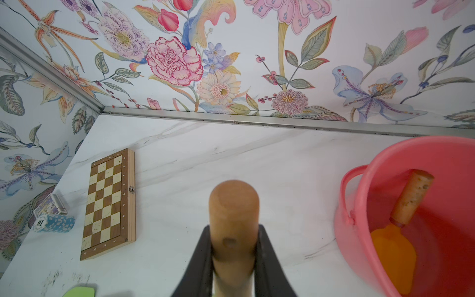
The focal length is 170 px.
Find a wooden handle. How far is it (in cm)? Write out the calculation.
Location: (233, 197)
Edge pixels: (210, 238), (257, 238)
Size in the image = 257 − 210 = 47 px
Physical size ≈ 2.1 cm
Distance from the camera = focal length × physical size ÷ size in the image = 170 × 2.1 ÷ 47 = 7.6 cm
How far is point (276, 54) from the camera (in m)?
0.340
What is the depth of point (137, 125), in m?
0.568
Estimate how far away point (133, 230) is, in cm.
40.2
